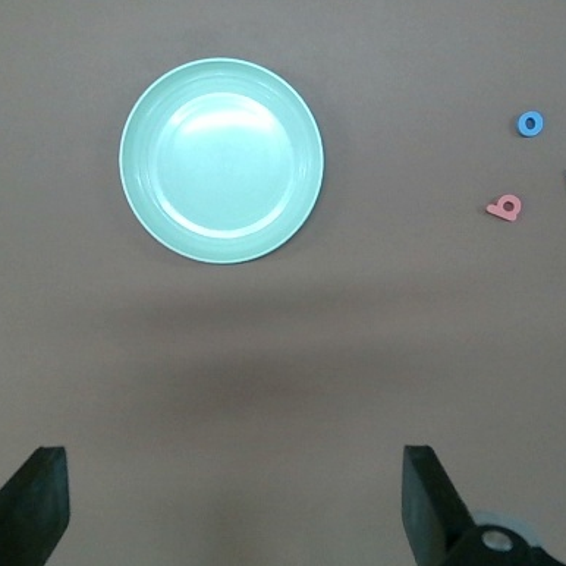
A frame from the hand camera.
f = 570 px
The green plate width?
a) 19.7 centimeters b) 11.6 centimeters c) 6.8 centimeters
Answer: a
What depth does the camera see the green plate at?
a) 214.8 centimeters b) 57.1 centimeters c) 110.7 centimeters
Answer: b
